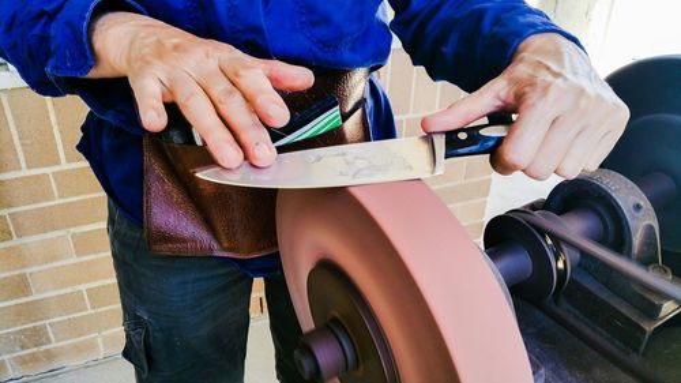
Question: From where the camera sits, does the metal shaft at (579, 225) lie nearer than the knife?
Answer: Nope.

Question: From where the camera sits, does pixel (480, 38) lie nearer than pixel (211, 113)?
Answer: Nope.

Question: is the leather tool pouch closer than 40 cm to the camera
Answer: Nope.

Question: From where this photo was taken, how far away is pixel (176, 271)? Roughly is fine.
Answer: 100 cm.

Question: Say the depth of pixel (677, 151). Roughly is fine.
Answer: 102 cm.

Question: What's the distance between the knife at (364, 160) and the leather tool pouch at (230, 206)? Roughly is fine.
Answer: 23 cm.

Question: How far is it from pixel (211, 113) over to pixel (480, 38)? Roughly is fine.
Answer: 33 cm.

